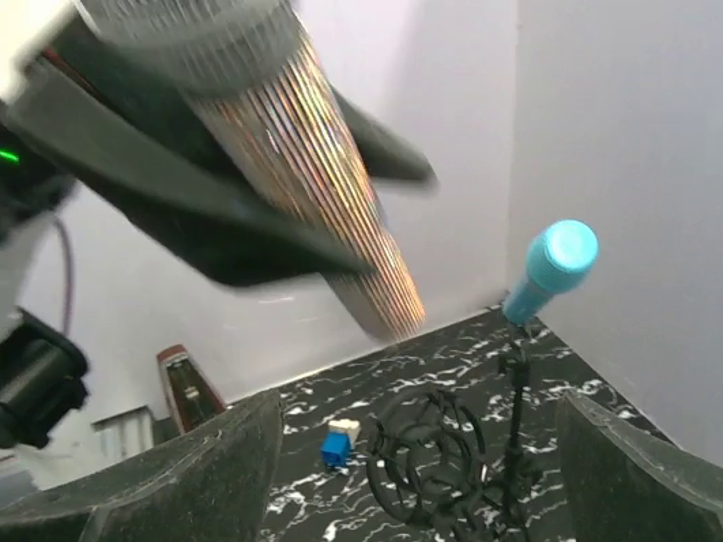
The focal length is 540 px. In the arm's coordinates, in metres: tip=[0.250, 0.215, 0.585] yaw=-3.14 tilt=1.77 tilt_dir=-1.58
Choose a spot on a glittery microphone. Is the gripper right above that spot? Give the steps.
Glittery microphone: pixel (238, 57)
Spot straight below the gripper: below the image
Gap right in the image ≈ -0.045 m
Gap up in the image ≈ 0.052 m
Image right, in the arm's axes = (cos(yaw), sin(yaw)) = (cos(-3.14), sin(-3.14)) = (-1.000, -0.002)
Image up, in the arm's axes = (-sin(yaw), cos(yaw)) = (0.002, -1.000)
Move = gap right · image right + gap up · image up = -0.045 · (-1.000, -0.002) + 0.052 · (0.002, -1.000) = (0.045, -0.052) m
New position = tip + move = (0.250, 0.215) + (0.045, -0.052) = (0.295, 0.163) m
Length of the move = √(0.045² + (-0.052)²) = 0.069 m
Lined up (within 0.02 m)? 0.069 ≥ 0.02, so no
